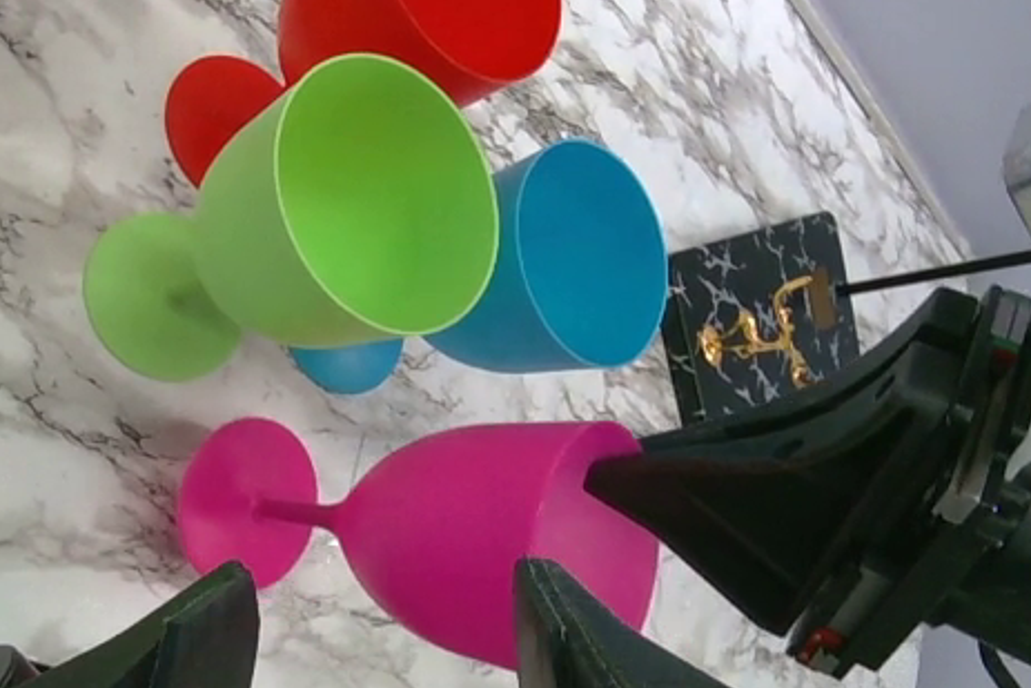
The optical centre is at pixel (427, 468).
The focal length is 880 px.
(1) What is the position of the green cup in cm, measured from the camera along the axes x right, y down, z forward?
Solution: (-3.1, -8.8, 32.1)
